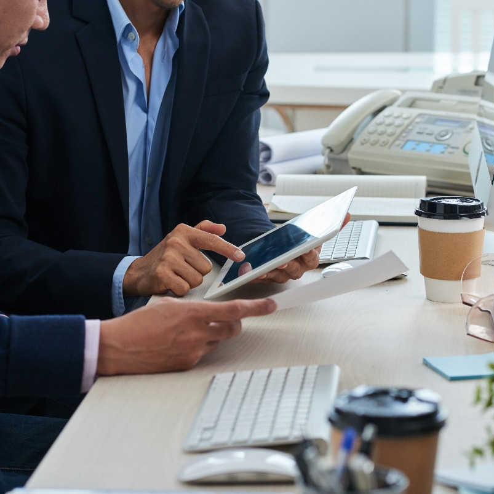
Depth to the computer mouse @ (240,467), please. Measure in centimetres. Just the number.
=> 100
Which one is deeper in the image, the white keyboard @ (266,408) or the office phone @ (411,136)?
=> office phone
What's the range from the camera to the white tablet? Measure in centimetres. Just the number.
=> 142
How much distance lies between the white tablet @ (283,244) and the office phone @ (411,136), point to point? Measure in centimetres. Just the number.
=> 83
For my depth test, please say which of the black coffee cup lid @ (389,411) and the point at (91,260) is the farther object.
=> point at (91,260)
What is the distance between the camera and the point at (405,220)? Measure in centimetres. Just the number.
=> 190
